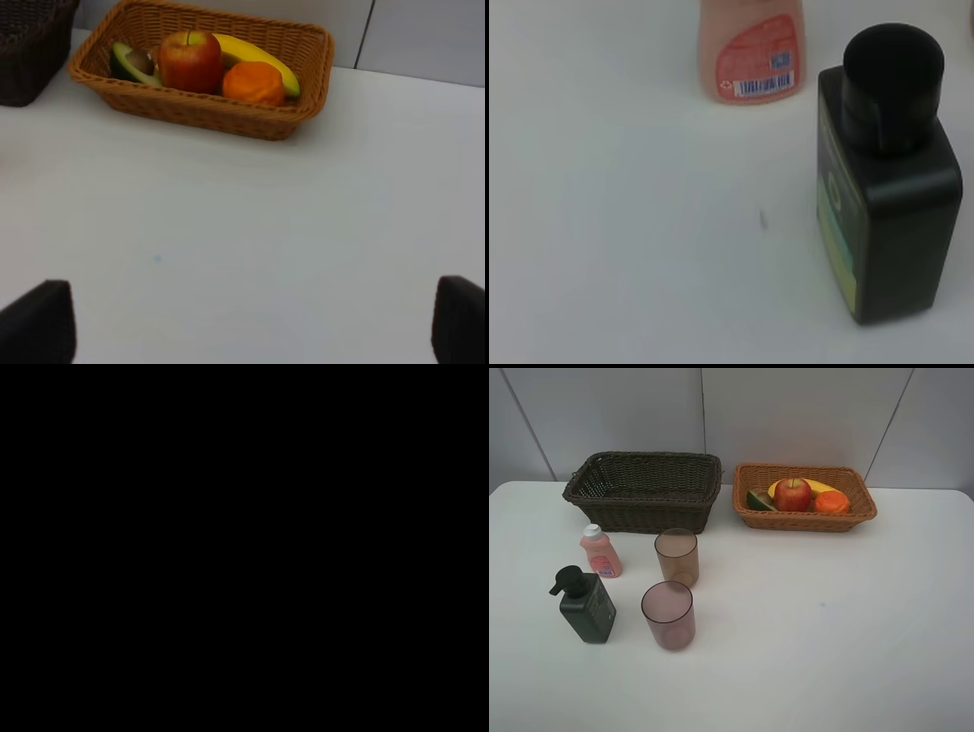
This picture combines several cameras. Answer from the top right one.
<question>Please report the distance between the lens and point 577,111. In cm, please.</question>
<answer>45.7</answer>
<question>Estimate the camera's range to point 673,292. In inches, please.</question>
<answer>15.6</answer>
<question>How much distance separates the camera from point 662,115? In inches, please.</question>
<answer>17.8</answer>
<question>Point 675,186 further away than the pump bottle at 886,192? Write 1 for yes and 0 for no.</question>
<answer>1</answer>
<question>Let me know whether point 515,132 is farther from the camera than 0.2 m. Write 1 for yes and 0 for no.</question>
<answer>1</answer>
